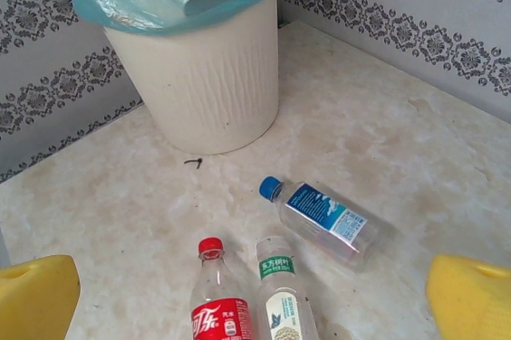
Query: In a mirrored copy of this image, which would be further right, the blue-labelled bottle at pixel (340,229) or the red-capped bottle at pixel (219,316)?
Result: the red-capped bottle
Query: Loading items starting from the right side of the image, is the blue-labelled bottle at pixel (340,229) loaded before or after the red-capped bottle at pixel (219,316)?
Result: before
Query: After rotating the image 180 degrees, would the red-capped bottle at pixel (219,316) be shown higher than the blue-labelled bottle at pixel (340,229)?
Result: yes
